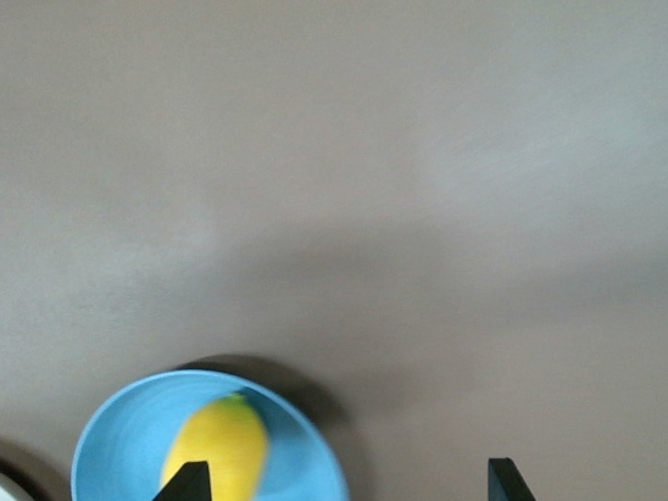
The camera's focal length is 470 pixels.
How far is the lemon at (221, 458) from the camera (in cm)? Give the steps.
True span ≈ 6.2 cm
Endpoints: (187, 424), (254, 491)
Span in the image = √((254 − 187)² + (491 − 424)²) = 95 px
Depth = focal length × true span ÷ span in the image = 470 × 6.2 ÷ 95 = 30.7 cm
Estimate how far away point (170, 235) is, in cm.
33.6
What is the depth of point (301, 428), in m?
0.334
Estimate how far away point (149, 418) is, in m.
0.343
